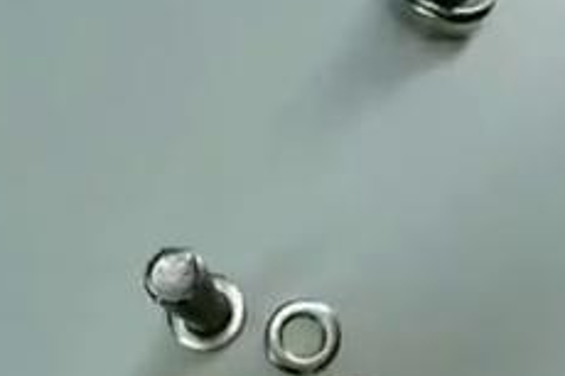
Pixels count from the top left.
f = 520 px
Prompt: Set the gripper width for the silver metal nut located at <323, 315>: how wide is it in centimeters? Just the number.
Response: 1.9

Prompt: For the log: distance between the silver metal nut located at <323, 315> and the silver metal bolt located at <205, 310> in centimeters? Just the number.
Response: 3.3

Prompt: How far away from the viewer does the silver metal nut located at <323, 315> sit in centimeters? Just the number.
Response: 13.0

